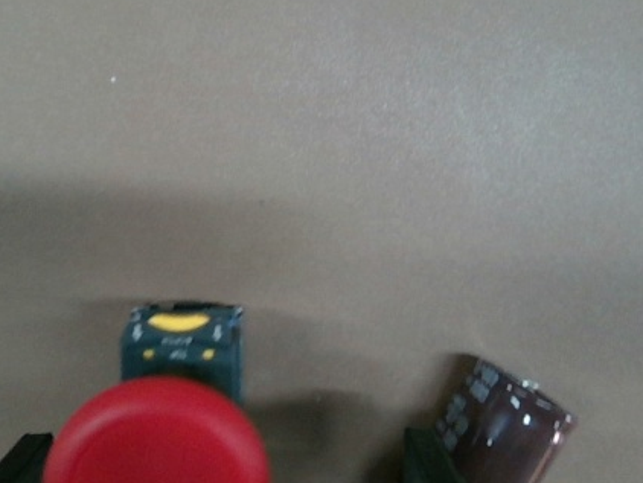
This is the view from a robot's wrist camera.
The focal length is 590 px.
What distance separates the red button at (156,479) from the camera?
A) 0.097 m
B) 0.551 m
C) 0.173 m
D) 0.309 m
A
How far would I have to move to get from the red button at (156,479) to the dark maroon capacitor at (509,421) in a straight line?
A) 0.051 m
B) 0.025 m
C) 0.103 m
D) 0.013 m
C
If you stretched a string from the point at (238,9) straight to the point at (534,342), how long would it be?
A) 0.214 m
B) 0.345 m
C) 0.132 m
C
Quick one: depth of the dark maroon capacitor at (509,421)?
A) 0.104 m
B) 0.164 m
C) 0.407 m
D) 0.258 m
B
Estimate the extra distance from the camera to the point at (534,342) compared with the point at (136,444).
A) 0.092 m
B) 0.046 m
A
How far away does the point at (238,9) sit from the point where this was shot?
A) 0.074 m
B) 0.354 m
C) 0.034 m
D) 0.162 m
D
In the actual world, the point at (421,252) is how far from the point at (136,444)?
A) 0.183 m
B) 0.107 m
B
